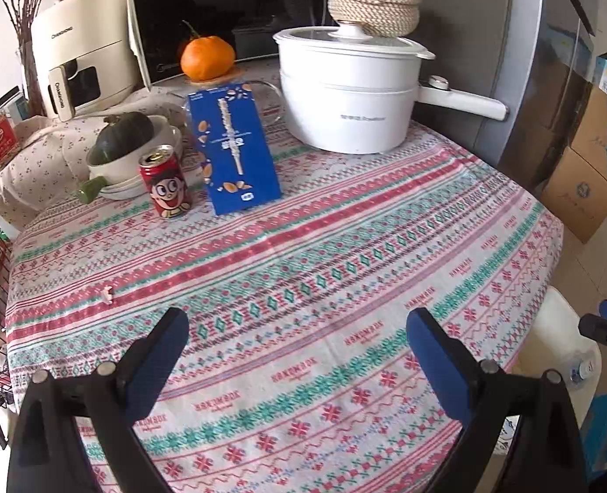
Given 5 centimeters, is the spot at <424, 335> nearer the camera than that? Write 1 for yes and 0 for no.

0

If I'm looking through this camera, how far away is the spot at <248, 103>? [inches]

Maybe 12.6 inches.

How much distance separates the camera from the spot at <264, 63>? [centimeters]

Estimated at 44.2 centimeters.

